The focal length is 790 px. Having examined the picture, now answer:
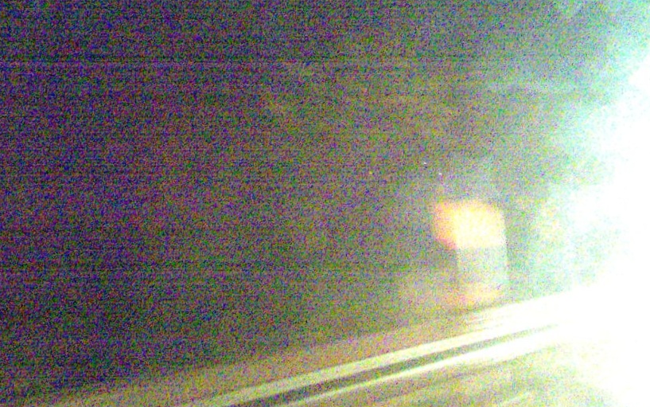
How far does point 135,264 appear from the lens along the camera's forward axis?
714 centimetres

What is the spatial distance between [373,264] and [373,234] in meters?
0.60

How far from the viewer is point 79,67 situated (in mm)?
7722

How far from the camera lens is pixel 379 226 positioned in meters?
8.63

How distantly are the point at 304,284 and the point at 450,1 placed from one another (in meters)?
47.0

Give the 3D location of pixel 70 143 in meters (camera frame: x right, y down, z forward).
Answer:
(-2.67, -0.60, 7.98)

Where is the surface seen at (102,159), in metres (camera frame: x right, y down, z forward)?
(-2.08, -0.39, 7.15)

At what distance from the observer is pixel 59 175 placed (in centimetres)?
679

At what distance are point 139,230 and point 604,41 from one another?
1126 cm

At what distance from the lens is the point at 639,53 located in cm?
1554

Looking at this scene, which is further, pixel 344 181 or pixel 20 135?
pixel 344 181

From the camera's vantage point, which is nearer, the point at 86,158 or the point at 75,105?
the point at 86,158

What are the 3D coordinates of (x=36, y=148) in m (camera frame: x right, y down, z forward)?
(-2.61, -0.47, 6.87)

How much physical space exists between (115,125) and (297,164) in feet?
10.5

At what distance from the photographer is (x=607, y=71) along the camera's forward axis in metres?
16.6

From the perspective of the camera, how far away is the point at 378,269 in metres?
8.88

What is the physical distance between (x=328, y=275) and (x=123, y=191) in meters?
2.27

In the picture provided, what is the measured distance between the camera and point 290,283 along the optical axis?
8002 millimetres

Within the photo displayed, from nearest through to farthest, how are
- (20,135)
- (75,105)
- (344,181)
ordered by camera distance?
(20,135) → (75,105) → (344,181)

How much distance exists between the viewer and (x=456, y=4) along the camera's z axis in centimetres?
5267

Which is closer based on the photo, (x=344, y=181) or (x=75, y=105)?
(x=75, y=105)

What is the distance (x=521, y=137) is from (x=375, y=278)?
3.95 meters

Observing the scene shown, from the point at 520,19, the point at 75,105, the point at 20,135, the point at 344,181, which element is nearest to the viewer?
the point at 20,135
